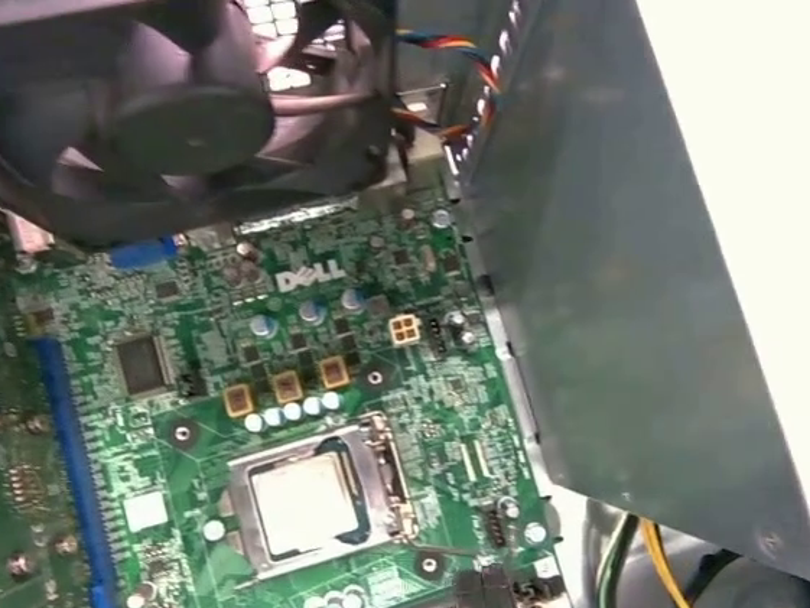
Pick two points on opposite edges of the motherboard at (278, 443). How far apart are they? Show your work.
Physical span ≈ 16.7 cm
Edge pixels: (45, 487), (510, 401)
Span in the image = √((510 − 45)² + (487 − 401)²) = 473 px
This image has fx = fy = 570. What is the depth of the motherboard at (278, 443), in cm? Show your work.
Distance = focal length × physical span / span in the image = 570 × 16.7 / 473 = 20.1 cm
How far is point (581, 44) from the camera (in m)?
0.12
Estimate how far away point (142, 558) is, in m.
0.21
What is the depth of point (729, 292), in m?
0.10
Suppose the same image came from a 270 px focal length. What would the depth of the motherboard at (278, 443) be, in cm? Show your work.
Distance = focal length × physical span / span in the image = 270 × 16.7 / 473 = 9.5 cm
